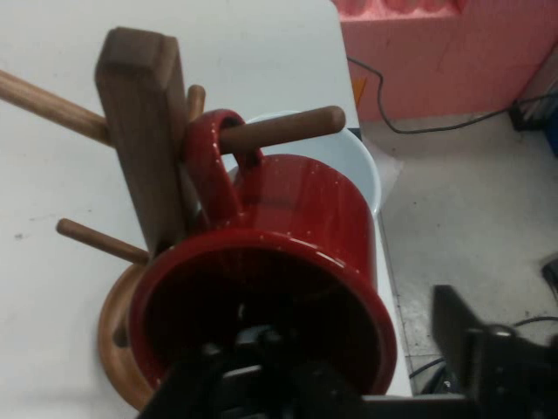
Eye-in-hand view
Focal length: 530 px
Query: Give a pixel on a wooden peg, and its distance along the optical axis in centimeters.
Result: x=280, y=130, 18cm
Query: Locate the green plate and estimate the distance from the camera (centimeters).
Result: I can't see the green plate here.
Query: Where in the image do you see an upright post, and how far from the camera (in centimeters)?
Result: x=143, y=132, 17cm
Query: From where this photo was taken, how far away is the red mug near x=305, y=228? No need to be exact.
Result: About 19cm.
